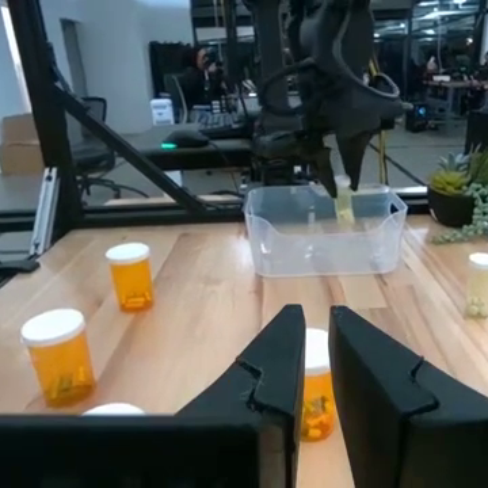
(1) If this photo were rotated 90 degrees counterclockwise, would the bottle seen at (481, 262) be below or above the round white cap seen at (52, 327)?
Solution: above
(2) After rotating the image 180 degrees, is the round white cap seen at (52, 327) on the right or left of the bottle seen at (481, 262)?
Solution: right
